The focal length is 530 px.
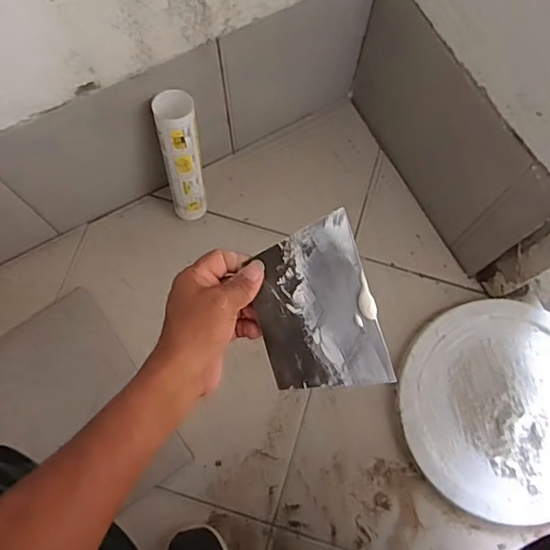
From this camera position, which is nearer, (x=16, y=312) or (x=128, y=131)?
(x=128, y=131)

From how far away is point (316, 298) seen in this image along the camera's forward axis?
458mm

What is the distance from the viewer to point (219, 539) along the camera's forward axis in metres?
0.73

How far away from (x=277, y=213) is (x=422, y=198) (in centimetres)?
23.6

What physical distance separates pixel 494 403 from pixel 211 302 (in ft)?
1.65

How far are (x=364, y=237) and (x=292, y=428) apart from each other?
0.32m

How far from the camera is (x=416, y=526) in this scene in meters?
0.75

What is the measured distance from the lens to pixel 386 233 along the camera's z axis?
0.86m

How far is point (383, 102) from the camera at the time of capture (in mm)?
826

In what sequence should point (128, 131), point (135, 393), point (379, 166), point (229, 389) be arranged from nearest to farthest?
point (135, 393)
point (128, 131)
point (229, 389)
point (379, 166)

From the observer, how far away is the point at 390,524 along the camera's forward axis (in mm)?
745

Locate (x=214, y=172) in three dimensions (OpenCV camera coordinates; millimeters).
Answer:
(-99, -170, 873)

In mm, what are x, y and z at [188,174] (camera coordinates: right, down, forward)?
(-119, -139, 731)

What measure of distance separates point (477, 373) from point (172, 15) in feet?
2.02

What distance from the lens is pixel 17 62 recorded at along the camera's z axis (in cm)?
50.9

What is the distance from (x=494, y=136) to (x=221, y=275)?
0.38 m

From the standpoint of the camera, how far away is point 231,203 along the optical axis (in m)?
0.86

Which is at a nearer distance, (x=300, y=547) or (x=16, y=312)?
(x=300, y=547)

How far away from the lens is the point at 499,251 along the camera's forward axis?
2.453ft

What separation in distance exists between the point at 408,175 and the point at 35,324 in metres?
0.63

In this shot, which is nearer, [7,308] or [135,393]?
[135,393]

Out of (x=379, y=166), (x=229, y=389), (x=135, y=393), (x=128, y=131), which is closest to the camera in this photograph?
(x=135, y=393)

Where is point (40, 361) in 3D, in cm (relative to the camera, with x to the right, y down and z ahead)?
(-33.9, 12.6, 76.6)
